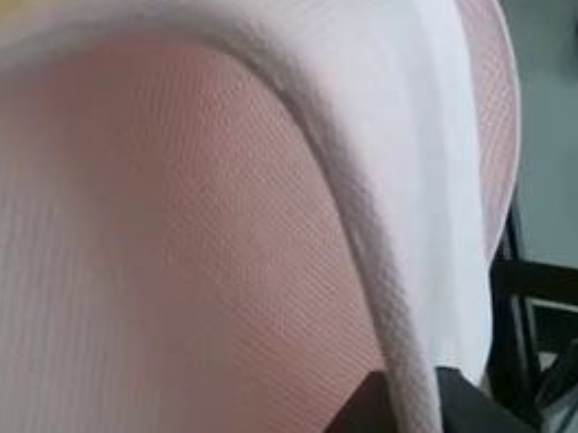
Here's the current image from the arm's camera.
Q: How far from the camera would you say point (559, 143) is?
(A) 230 centimeters
(B) 350 centimeters
A: A
Q: How far from the camera would you say point (387, 409) is?
(A) 36 centimeters
(B) 18 centimeters
(C) 9 centimeters
(D) 73 centimeters
A: C
Q: How far from the camera would you say point (236, 429) is?
(A) 22 centimeters
(B) 14 centimeters
A: B
